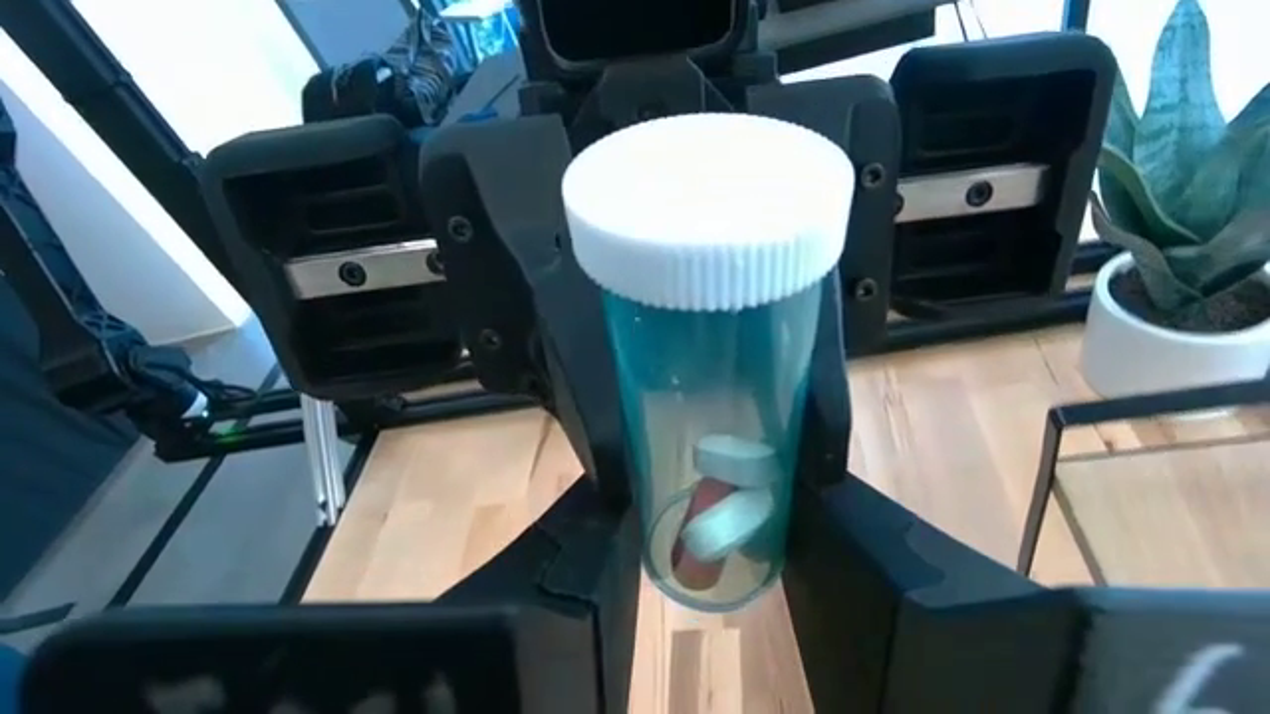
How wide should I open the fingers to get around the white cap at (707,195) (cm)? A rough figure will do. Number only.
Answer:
3
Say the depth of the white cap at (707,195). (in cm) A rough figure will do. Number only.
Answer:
6
